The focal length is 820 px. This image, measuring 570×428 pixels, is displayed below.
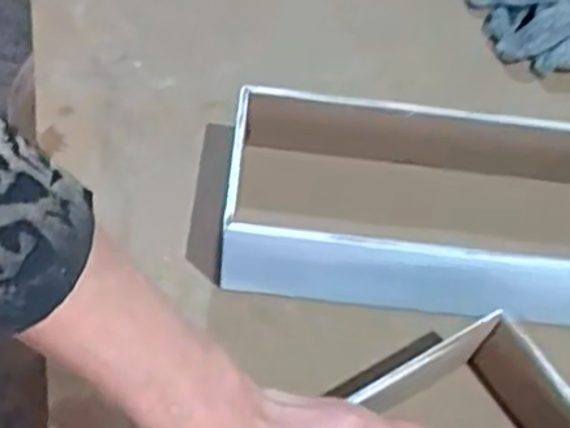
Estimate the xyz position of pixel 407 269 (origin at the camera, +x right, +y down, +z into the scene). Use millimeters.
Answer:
(66, 30, 443)

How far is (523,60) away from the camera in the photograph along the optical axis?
1.984 ft

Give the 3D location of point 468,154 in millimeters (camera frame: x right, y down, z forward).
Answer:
(116, -37, 515)

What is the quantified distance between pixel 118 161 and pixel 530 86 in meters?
0.303

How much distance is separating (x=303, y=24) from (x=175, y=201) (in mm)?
201

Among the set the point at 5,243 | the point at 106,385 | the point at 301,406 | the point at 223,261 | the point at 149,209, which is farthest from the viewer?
the point at 149,209

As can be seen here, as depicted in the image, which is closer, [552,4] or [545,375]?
[545,375]

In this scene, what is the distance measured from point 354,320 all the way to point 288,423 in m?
0.133

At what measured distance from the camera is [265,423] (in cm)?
34.2

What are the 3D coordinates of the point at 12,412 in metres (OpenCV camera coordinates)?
(-0.376, 0.274, 1.126)

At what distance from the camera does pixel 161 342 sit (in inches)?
12.05

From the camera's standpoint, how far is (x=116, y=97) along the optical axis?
21.40 inches

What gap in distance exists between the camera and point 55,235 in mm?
274

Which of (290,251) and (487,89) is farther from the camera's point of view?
(487,89)

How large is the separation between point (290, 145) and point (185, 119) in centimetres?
7.3

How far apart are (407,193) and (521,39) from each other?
15.2 centimetres

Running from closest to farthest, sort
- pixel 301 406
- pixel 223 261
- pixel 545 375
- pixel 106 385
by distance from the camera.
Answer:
pixel 106 385 → pixel 301 406 → pixel 545 375 → pixel 223 261

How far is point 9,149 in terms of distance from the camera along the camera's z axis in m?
0.265

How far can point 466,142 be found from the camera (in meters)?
0.506

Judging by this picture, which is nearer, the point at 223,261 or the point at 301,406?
the point at 301,406

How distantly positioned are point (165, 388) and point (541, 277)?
230 millimetres

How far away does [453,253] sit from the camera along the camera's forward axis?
1.410 ft

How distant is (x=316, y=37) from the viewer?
614mm
